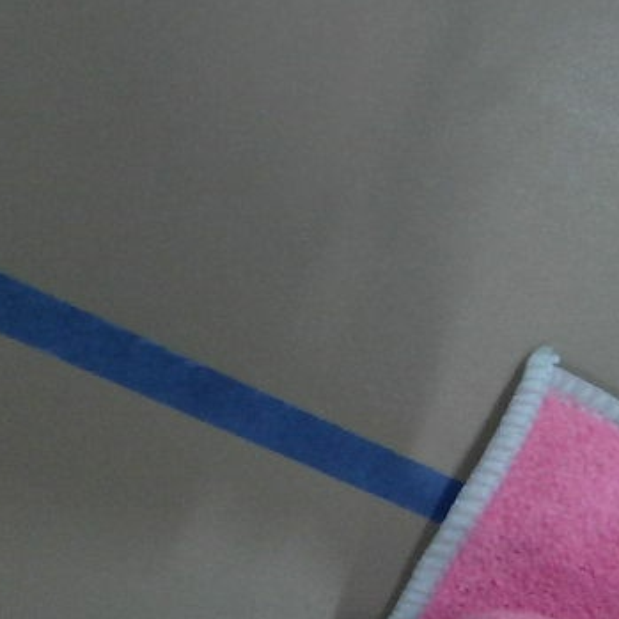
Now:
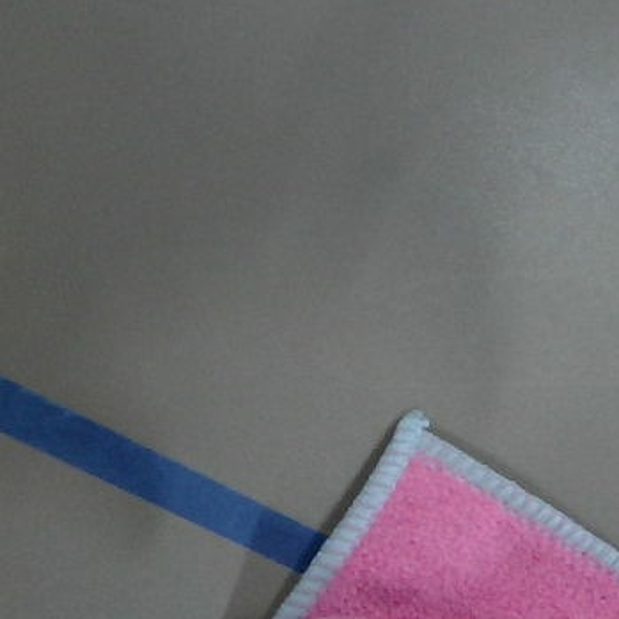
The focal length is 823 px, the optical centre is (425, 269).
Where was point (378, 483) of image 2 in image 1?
[513, 423]
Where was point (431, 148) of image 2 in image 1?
[541, 66]
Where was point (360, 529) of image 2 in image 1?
[499, 472]
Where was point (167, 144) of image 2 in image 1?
[271, 73]
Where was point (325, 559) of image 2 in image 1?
[464, 506]
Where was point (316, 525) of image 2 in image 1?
[450, 471]
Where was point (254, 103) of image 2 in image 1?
[356, 26]
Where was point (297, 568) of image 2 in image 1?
[434, 517]
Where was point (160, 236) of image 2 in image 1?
[271, 172]
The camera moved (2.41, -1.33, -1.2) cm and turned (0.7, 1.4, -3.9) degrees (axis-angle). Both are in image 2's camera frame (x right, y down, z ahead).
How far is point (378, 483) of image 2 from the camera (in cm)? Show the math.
In image 1: (513, 423)
Lens distortion: small
With the camera's turn undone = (513, 423) rotated by (-0.7, -1.4, 3.9) degrees = (482, 438)
Parallax in x = 482 - 378 = 104 px
Pixels from centre = 482 - 425 = 57 px
Depth = (focal length · move right - pixels from centre · move ahead) / parallax = (823 · 2.41 - 57 · (-1.2)) / 104 = (1983.43 - (-68.4)) / 104 = 2051.83 / 104 = 19.7 cm
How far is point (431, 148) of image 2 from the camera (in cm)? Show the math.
In image 1: (541, 66)
Lens distortion: small
With the camera's turn undone = (541, 66) rotated by (-0.7, -1.4, 3.9) degrees = (533, 85)
Parallax in x = 533 - 431 = 102 px
Pixels from centre = 533 - 425 = 108 px
Depth = (focal length · move right - pixels from centre · move ahead) / parallax = (823 · 2.41 - 108 · (-1.2)) / 102 = (1983.43 - (-129.6)) / 102 = 2113.03 / 102 = 20.7 cm
